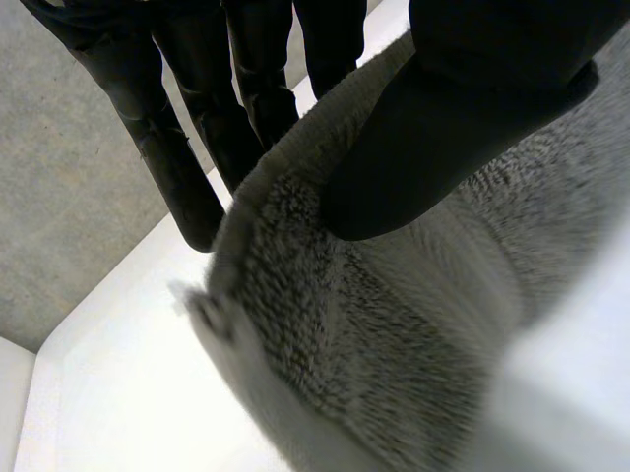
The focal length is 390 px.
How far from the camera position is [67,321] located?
640mm

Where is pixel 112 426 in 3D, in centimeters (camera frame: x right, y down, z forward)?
(-19.2, 17.7, 36.1)

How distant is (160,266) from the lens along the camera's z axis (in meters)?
0.539

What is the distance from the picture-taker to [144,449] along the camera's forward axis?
31.5 centimetres

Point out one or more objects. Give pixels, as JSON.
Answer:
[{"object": "towel", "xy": [395, 325]}]

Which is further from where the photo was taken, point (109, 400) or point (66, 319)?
point (66, 319)

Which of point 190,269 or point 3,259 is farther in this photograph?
point 3,259

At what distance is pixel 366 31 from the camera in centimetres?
73.6

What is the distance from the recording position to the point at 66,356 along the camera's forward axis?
534mm

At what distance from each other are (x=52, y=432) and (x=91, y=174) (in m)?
0.391

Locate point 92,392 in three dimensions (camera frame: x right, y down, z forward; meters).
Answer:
(-0.248, 0.170, 0.423)

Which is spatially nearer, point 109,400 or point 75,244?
point 109,400

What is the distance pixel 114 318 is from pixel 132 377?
0.513ft

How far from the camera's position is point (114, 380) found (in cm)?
41.1

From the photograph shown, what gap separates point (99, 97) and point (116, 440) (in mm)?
517

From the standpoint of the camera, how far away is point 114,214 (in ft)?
2.179

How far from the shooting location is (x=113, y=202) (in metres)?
0.659

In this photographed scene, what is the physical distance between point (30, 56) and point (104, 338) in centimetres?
42.7
